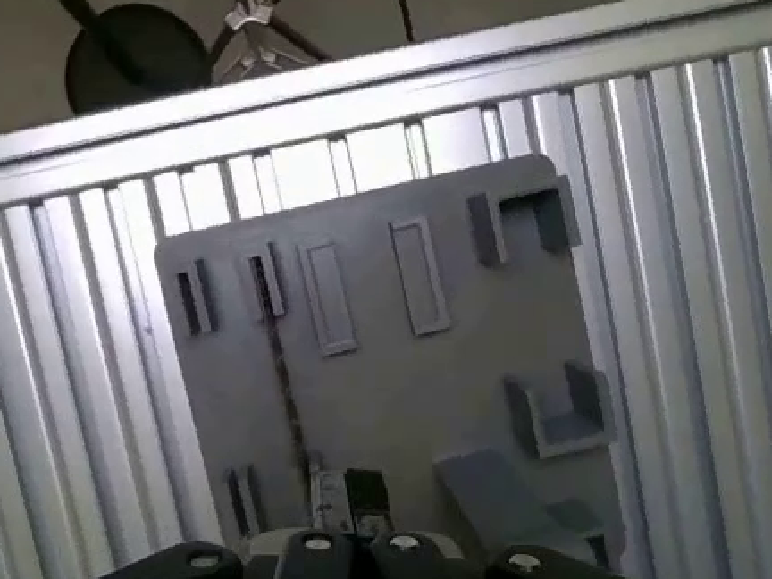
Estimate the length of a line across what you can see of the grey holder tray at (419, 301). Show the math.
Real size ~ 20.5 cm
Edges: (201, 438), (590, 355)
Size in pixels = sqrt((590 - 201)**2 + (438 - 355)**2) = 398 px
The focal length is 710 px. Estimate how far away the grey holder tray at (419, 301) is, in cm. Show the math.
Distance from the camera = focal length * real size / size in pixels = 710 * 20.5 / 398 = 36.6 cm
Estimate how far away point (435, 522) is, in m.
0.37
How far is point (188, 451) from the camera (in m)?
0.37
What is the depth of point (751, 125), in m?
0.36
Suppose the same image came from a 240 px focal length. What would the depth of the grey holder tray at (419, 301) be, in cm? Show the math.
Distance from the camera = focal length * real size / size in pixels = 240 * 20.5 / 398 = 12.4 cm
